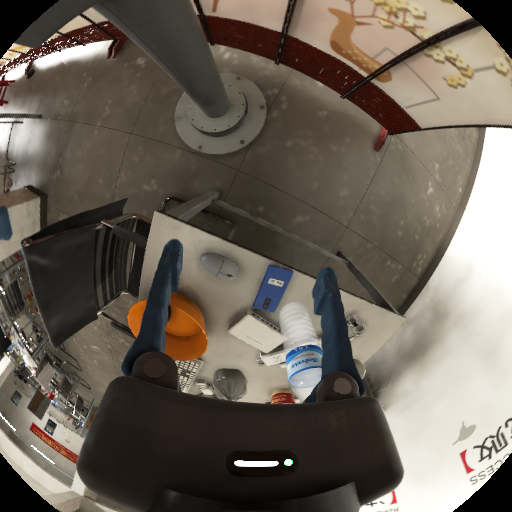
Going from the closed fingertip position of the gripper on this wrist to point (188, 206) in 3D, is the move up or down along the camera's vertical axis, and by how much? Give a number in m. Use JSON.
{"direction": "up", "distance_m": 0.179}

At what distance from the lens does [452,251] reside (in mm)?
1120

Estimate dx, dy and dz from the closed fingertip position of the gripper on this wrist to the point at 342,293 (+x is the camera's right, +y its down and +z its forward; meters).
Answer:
(0.271, 0.104, 0.376)

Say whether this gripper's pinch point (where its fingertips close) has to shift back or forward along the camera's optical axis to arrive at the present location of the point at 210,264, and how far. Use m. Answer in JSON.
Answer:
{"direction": "forward", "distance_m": 0.293}

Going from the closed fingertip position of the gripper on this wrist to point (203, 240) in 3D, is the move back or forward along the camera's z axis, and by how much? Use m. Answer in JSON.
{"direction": "forward", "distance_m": 0.302}

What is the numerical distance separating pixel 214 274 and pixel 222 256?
50 millimetres

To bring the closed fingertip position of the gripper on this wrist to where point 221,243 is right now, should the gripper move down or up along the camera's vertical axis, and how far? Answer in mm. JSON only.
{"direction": "up", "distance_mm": 43}

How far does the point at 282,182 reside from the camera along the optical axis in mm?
1102

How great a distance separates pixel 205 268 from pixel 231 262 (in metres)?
0.07

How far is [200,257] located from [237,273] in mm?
103

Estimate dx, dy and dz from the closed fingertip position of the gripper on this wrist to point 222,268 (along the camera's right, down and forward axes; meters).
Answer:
(-0.078, 0.019, 0.297)

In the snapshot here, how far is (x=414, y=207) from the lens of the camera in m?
1.14

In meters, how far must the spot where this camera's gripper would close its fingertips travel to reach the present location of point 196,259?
0.36

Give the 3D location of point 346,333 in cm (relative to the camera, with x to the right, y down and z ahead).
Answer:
(5.4, 4.7, 10.2)

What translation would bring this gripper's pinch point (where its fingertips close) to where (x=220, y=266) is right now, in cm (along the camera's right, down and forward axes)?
(-8.3, 1.5, 29.6)

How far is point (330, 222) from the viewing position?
120.4cm

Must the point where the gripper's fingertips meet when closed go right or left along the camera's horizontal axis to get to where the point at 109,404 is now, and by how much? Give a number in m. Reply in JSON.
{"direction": "left", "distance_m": 0.037}

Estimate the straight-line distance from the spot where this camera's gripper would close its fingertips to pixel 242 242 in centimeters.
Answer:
108.8

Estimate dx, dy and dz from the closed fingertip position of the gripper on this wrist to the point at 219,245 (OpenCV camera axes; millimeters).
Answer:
(-88, -38, 308)

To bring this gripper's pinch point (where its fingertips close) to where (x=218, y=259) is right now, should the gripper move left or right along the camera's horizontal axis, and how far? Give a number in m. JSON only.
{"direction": "left", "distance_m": 0.088}
